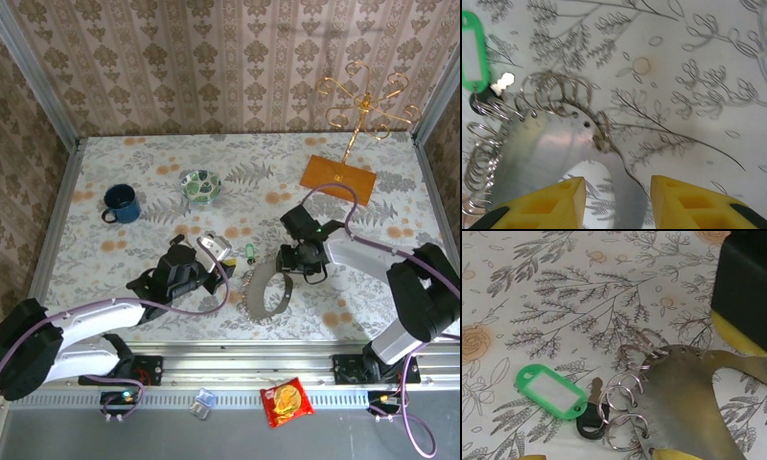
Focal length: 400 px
**Question:** Depth of the dark key at (593, 419) from the viewer?
**Answer:** I'd estimate 22.2 centimetres.

**Question:** Estimate depth: the green-headed key at (552, 389).
**Answer:** 23.5 centimetres.

**Question:** Find the depth of the spot at pixel (503, 393).
**Answer:** Looks like 23.3 centimetres.

**Question:** Is the separation between the spot at pixel (717, 408) and the camera under 10 centimetres?
**Answer:** no

**Question:** From where this photo was taken, how far away is the spot at pixel (763, 386)?
**Answer:** I'd say 24.8 centimetres.

**Question:** Depth to the spot at pixel (619, 300), please.
**Answer:** I'd say 28.2 centimetres.

**Question:** The spot at pixel (536, 437) closer than 50 centimetres to the lens?
**Answer:** yes

